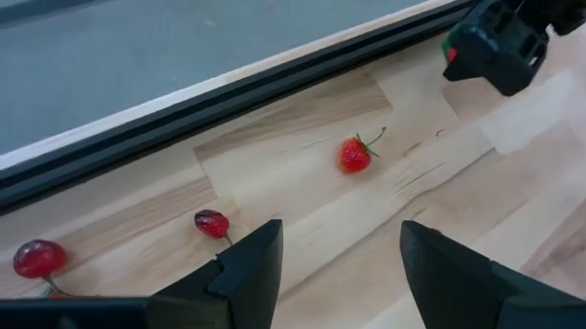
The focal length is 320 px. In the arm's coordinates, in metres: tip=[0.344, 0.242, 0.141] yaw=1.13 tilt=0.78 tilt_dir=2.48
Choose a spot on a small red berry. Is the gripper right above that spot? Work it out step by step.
Small red berry: pixel (40, 258)
Going straight down, the gripper lands at: (291, 275)
Error right in the image ≈ -0.153 m
Error up in the image ≈ 0.005 m
Image right, in the arm's axes = (cos(yaw), sin(yaw)) = (cos(1.13), sin(1.13)) = (0.427, 0.904)
Image up, in the arm's axes = (-sin(yaw), cos(yaw)) = (-0.904, 0.427)
Move = error right * image right + error up * image up = -0.153 * (0.427, 0.904) + 0.005 * (-0.904, 0.427) = (-0.070, -0.136) m
Goal = tip + move = (0.344, 0.242) + (-0.070, -0.136) = (0.274, 0.106) m
Distance to move = sqrt((-0.070)^2 + (-0.136)^2) = 0.153 m
Lined up (within 0.02 m)? 0.153 >= 0.02, so no
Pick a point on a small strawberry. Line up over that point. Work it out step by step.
Small strawberry: pixel (353, 152)
Going straight down, the gripper lands at: (291, 275)
Error right in the image ≈ 0.044 m
Error up in the image ≈ 0.092 m
Image right, in the arm's axes = (cos(yaw), sin(yaw)) = (cos(1.13), sin(1.13)) = (0.427, 0.904)
Image up, in the arm's axes = (-sin(yaw), cos(yaw)) = (-0.904, 0.427)
Move = error right * image right + error up * image up = 0.044 * (0.427, 0.904) + 0.092 * (-0.904, 0.427) = (-0.064, 0.079) m
Goal = tip + move = (0.344, 0.242) + (-0.064, 0.079) = (0.280, 0.321) m
Distance to move = sqrt((-0.064)^2 + 0.079^2) = 0.102 m
Lined up before moving (within 0.02 m)? 0.102 >= 0.02, so no
